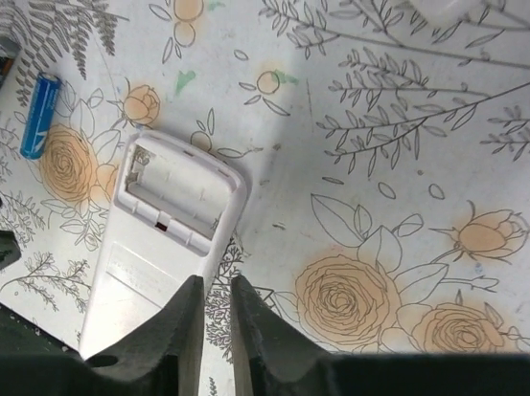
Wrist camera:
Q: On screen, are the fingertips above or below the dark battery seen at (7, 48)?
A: Below.
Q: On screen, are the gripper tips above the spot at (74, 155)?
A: No.
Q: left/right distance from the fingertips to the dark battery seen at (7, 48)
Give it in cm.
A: Left by 9.8 centimetres.
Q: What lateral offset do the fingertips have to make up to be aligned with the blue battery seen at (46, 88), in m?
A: Left by 0.078 metres.
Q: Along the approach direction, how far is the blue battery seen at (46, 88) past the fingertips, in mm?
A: 90 millimetres.
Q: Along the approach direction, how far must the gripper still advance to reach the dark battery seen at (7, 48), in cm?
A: 10.9 centimetres.
